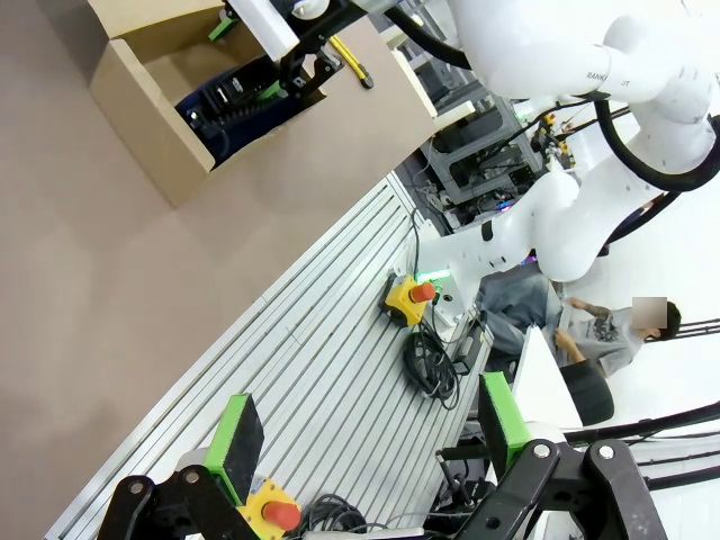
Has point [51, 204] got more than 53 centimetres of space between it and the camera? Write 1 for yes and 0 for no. 0
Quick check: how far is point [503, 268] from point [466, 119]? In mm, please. I get 1756 millimetres.
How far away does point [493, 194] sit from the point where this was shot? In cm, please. That's 259.9 centimetres.
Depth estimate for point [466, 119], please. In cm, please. Estimated at 228.1 centimetres.
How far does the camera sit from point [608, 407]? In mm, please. Its depth is about 1462 millimetres.
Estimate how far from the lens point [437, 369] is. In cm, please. Its depth is about 85.3 centimetres.
